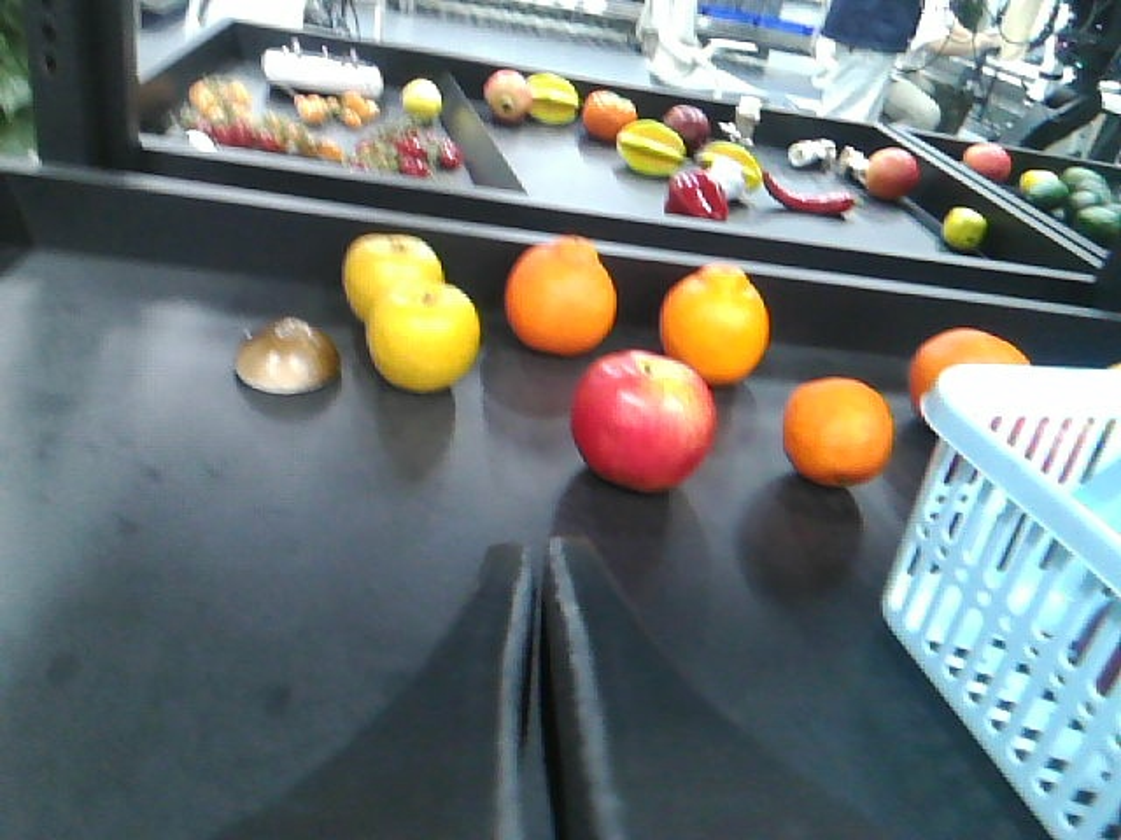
Question: i wonder if the loose red apple is wider than 7 inches
Format: JSON
Answer: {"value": false}

Question: What distance separates the loose red apple from the camera (inches)? Format: JSON
Answer: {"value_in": 21.5}

Question: Tell me the distance between the camera and the basket. Report lengths in inches. Format: JSON
Answer: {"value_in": 18.8}

